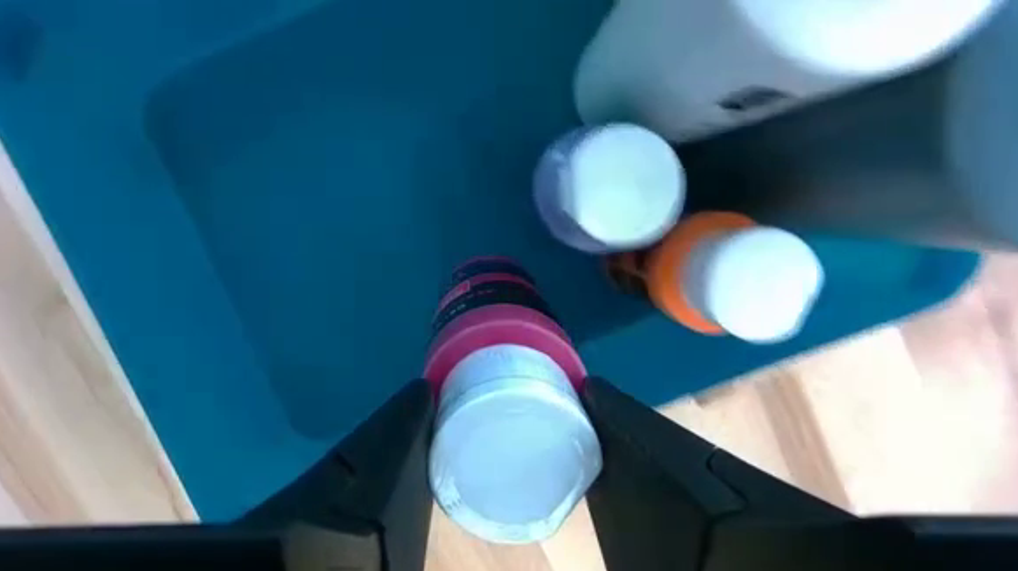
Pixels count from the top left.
the white cap @ (752,270) aperture needed: 2.8 centimeters
